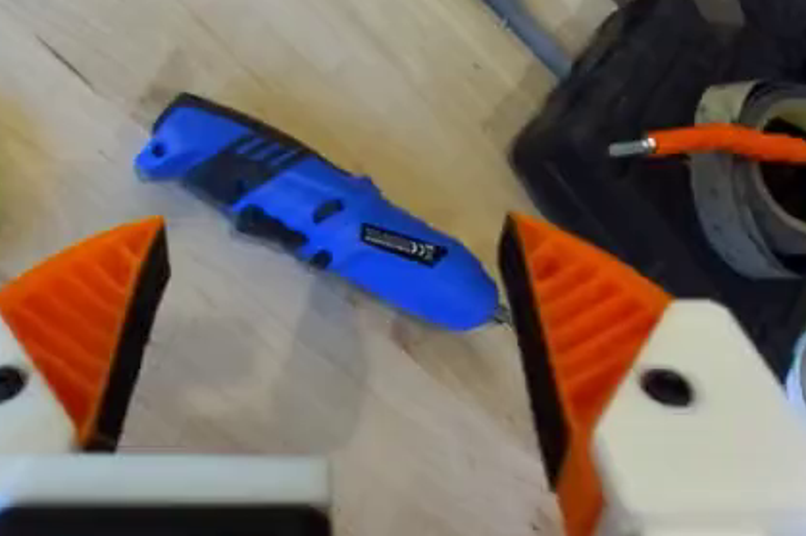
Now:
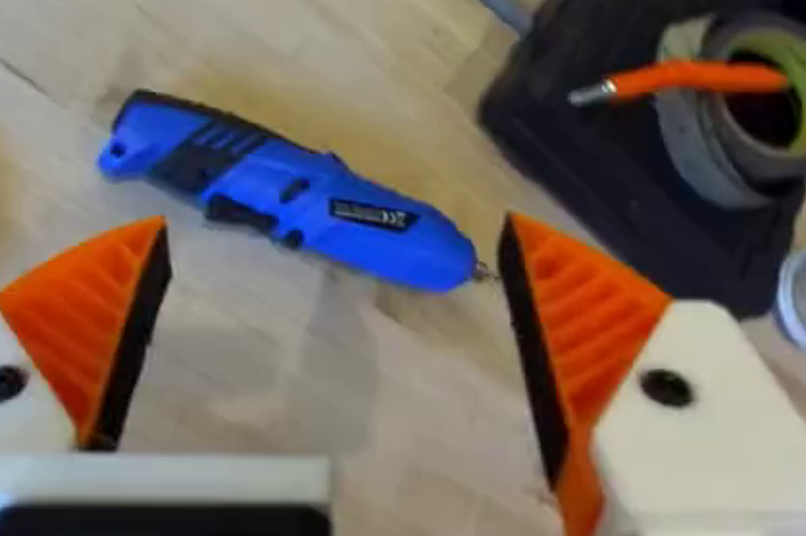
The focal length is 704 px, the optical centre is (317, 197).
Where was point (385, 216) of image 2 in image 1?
[414, 247]
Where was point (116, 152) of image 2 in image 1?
[156, 153]
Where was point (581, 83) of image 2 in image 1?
[620, 135]
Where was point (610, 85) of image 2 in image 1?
[650, 141]
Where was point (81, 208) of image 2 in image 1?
[112, 204]
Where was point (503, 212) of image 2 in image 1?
hidden
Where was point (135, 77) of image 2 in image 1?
[180, 80]
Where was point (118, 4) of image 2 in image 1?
[171, 5]
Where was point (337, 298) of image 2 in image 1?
[355, 324]
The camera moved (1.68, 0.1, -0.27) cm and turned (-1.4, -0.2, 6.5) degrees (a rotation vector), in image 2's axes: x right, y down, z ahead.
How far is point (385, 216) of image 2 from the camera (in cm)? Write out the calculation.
Same point in image 1: (414, 247)
Lens distortion: small
Corrected for the turn = (414, 247) rotated by (1.4, 0.2, -6.5) degrees = (420, 218)
Shift in x = 420 − 385 = 35 px
Pixels from centre = 420 − 317 = 103 px
Depth = (focal length × move right − pixels from centre × move ahead) / shift = (704 × 1.68 − 103 × (-0.27)) / 35 = (1182.72 − (-27.81)) / 35 = 1210.53 / 35 = 34.6 cm
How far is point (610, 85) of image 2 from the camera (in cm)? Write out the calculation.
Same point in image 1: (650, 141)
Lens distortion: small
Corrected for the turn = (650, 141) rotated by (1.4, 0.2, -6.5) degrees = (644, 86)
Shift in x = 644 − 610 = 34 px
Pixels from centre = 644 − 317 = 327 px
Depth = (focal length × move right − pixels from centre × move ahead) / shift = (704 × 1.68 − 327 × (-0.27)) / 34 = (1182.72 − (-88.29)) / 34 = 1271.01 / 34 = 37.4 cm
